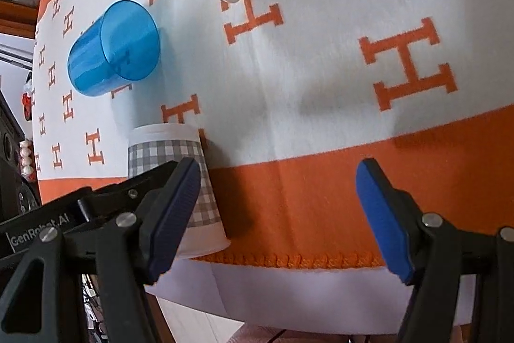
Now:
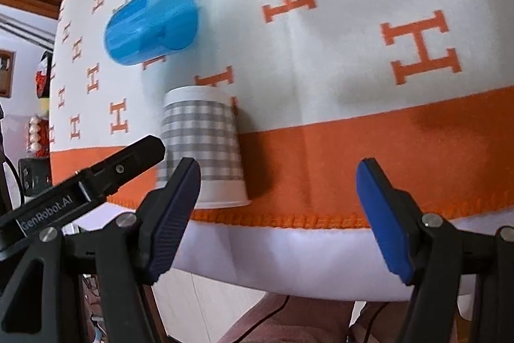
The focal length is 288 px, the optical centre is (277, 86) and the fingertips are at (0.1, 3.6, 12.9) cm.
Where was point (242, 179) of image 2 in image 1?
[219, 221]
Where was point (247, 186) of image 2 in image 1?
[224, 227]
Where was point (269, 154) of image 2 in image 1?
[244, 192]
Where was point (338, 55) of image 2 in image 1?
[311, 78]
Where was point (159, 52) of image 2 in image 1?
[124, 80]
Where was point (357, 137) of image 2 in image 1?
[339, 172]
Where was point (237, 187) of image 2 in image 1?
[214, 230]
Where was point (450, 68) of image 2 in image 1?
[444, 87]
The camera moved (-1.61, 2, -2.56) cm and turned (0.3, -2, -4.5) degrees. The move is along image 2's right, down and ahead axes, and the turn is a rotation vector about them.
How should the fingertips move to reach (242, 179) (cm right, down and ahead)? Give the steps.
Same point in image 1: (219, 221)
Lens distortion: too large to triangulate
Estimated depth ≈ 19.7 cm
Right of the camera ≈ -2.5 cm
Down from the camera ≈ 6.7 cm
Offset = (right, down, depth) - fingertips = (-2.5, 6.7, 19.7) - (0.1, 3.6, 12.9) = (-2.6, 3.1, 6.8) cm
Between the fingers? no
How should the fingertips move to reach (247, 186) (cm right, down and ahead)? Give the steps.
Same point in image 1: (224, 227)
Lens distortion: too large to triangulate
Estimated depth ≈ 22.4 cm
Right of the camera ≈ -2.5 cm
Down from the camera ≈ 8.2 cm
Offset = (right, down, depth) - fingertips = (-2.5, 8.2, 22.4) - (0.1, 3.6, 12.9) = (-2.6, 4.6, 9.5) cm
Between the fingers? no
